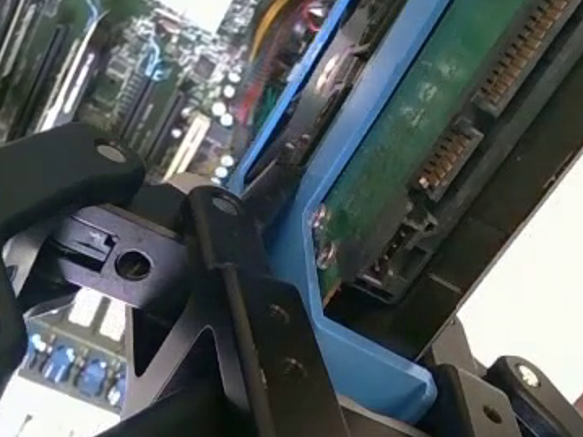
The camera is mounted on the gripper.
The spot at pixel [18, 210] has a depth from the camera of 9 cm.
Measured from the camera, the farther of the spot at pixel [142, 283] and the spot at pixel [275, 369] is the spot at pixel [142, 283].
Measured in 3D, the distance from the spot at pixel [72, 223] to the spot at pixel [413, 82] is 7 cm.
